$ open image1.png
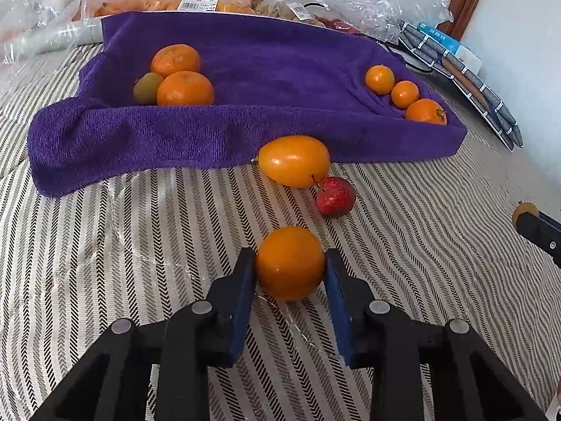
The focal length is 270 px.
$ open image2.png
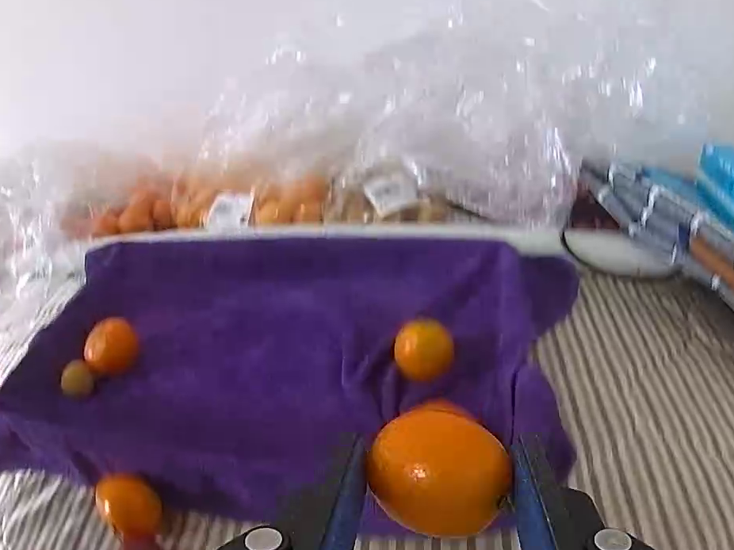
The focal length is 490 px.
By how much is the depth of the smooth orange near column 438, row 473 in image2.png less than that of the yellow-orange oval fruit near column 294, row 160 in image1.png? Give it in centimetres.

4.4 cm.

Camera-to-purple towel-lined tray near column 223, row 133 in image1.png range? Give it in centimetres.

14.4 cm.

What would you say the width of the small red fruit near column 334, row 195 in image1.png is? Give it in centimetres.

2.2 cm.

